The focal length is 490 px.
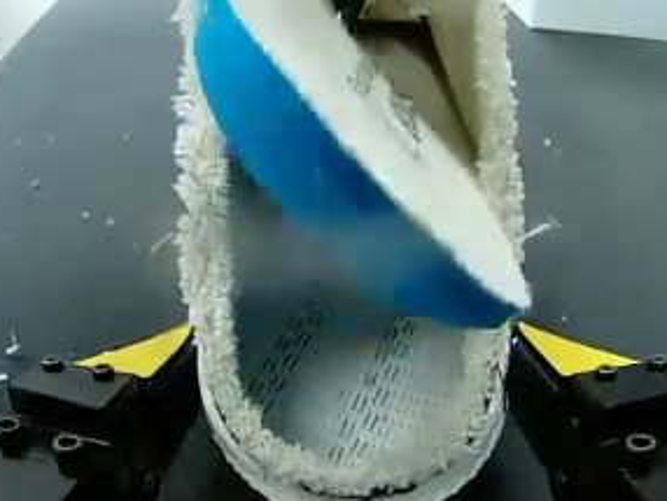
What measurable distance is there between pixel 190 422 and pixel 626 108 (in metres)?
0.262

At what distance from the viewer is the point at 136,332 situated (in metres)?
0.140

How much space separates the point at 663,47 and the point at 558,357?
0.340 metres

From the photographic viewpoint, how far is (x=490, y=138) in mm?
101

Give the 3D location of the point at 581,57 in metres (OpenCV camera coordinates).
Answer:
(0.162, -0.121, 0.273)

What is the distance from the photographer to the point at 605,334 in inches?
5.59

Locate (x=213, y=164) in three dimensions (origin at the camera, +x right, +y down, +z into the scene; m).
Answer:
(-0.025, -0.017, 0.098)

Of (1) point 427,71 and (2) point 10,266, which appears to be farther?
(2) point 10,266

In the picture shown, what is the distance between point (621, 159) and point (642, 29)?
0.613ft

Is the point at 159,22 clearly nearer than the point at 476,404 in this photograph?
No

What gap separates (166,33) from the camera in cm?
27.7

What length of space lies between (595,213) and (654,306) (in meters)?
0.049

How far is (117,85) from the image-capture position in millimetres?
234

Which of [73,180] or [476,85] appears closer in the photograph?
[476,85]

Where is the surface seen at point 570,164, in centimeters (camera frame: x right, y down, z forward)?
(10.5, -3.5, 19.9)

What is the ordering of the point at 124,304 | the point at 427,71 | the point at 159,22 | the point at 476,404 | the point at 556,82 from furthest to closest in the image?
the point at 159,22 → the point at 556,82 → the point at 124,304 → the point at 427,71 → the point at 476,404

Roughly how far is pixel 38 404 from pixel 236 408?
1.52 inches

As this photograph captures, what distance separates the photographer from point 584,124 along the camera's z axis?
221 millimetres

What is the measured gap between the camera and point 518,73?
0.253 metres

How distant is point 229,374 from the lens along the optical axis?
0.096 m

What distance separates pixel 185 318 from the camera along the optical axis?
0.145 metres

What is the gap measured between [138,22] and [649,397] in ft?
1.121

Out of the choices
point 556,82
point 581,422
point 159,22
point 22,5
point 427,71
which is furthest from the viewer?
point 22,5
